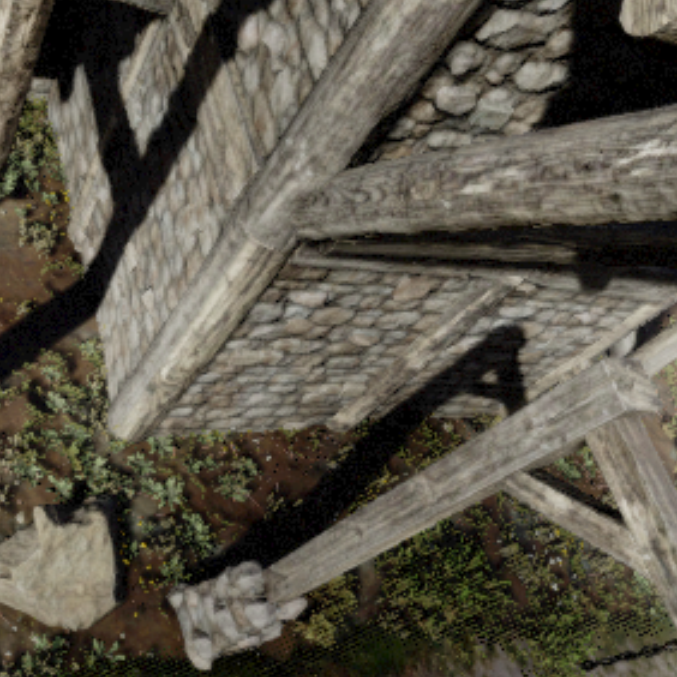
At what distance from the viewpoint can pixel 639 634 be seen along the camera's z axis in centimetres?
978

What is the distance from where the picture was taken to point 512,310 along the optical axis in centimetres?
820

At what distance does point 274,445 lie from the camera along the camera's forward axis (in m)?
8.72

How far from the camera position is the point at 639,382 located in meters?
4.11

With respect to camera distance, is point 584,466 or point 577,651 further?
point 584,466

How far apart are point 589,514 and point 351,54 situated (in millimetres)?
2987

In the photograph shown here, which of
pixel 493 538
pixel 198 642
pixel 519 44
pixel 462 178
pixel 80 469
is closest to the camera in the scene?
pixel 462 178

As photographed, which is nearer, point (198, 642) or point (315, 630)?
point (198, 642)

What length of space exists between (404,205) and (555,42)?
151 cm

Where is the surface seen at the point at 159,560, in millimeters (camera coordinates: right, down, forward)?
(-1795, 2235, 7314)

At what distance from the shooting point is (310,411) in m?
8.75

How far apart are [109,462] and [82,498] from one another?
54 cm

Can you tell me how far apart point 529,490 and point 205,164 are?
3.82m

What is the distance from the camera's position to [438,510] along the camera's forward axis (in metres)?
4.83

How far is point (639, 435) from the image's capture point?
4053mm

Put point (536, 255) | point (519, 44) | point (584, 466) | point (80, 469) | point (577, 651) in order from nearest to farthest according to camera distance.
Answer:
point (519, 44) → point (536, 255) → point (80, 469) → point (577, 651) → point (584, 466)

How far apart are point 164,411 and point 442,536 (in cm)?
370

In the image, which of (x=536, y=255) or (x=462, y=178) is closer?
(x=462, y=178)

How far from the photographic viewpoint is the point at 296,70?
5651mm

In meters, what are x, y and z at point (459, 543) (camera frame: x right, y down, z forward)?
(1.34, 2.38, 8.88)

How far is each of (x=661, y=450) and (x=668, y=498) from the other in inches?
338

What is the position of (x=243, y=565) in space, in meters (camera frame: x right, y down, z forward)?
(-0.82, 1.96, 6.37)

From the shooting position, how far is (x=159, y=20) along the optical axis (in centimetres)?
723
